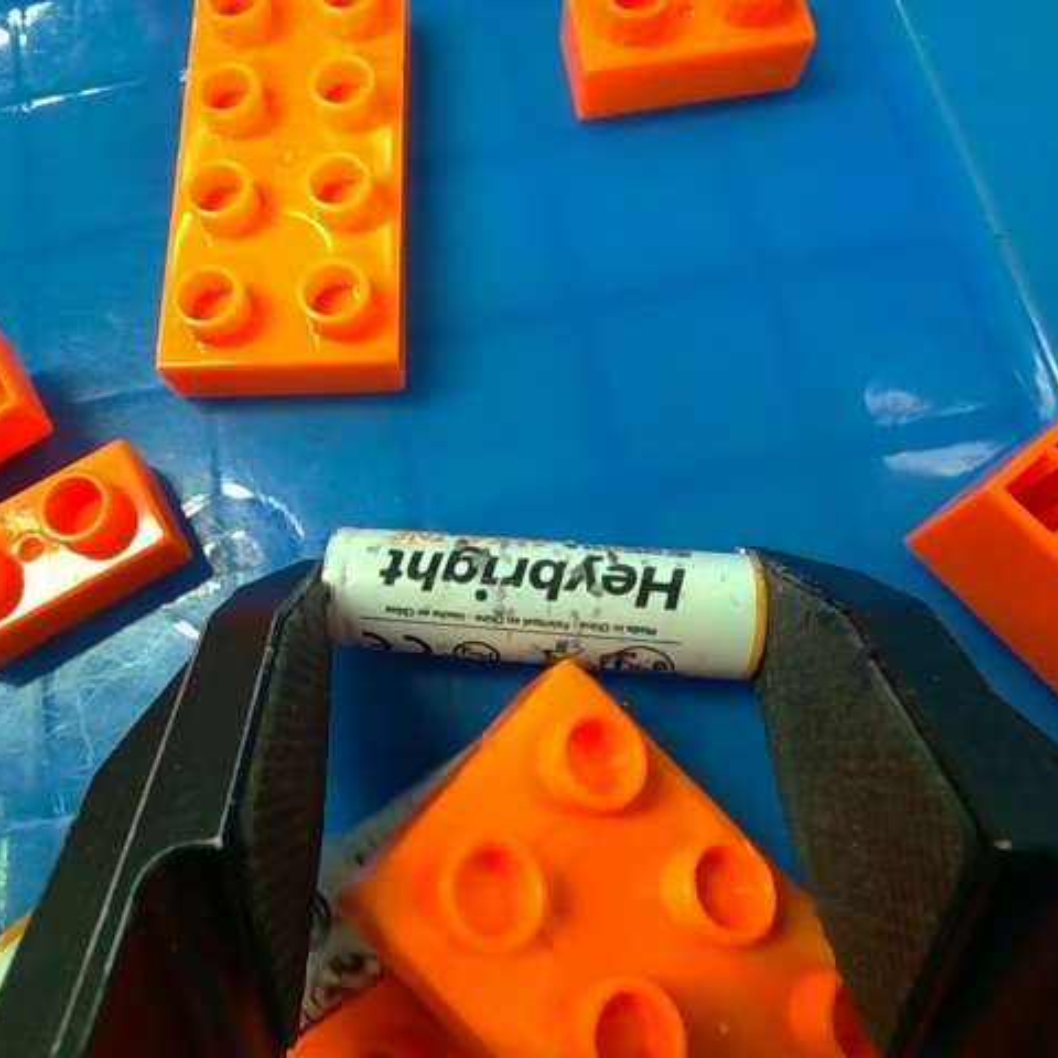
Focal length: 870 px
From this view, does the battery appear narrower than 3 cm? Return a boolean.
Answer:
true
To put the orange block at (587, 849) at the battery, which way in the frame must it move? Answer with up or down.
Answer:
up
